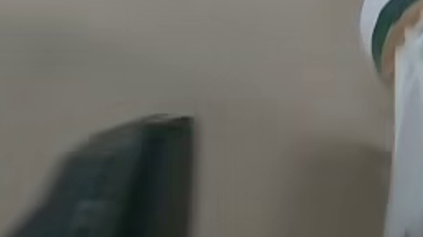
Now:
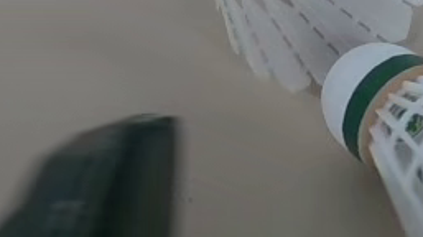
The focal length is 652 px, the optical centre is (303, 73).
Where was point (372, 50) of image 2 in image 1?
moved
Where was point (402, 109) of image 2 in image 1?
moved
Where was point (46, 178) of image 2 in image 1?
on the gripper
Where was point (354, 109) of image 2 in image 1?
moved
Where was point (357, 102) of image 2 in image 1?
moved
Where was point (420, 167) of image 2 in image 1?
moved
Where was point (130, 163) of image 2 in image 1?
on the gripper
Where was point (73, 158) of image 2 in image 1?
on the gripper
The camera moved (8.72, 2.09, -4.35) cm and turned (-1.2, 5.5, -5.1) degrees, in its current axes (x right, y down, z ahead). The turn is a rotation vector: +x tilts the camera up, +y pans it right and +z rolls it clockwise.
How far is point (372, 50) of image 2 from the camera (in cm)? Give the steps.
In image 1: it moved, so can't triangulate
Estimated depth ≈ 12.7 cm
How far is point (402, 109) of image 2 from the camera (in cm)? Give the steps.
In image 1: it moved, so can't triangulate
Estimated depth ≈ 11.5 cm
